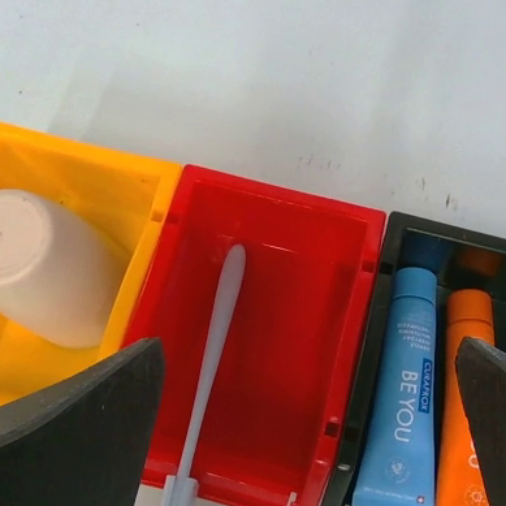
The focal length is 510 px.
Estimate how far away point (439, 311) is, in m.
0.34
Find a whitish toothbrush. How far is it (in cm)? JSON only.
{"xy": [210, 368], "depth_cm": 30.8}
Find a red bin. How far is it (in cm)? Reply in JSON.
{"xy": [282, 354], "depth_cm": 34.3}
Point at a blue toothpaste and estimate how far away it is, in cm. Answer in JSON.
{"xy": [401, 393], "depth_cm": 29.6}
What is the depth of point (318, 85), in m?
0.40
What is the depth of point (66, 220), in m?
0.27
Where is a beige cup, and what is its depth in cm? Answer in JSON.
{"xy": [35, 264], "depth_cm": 24.9}
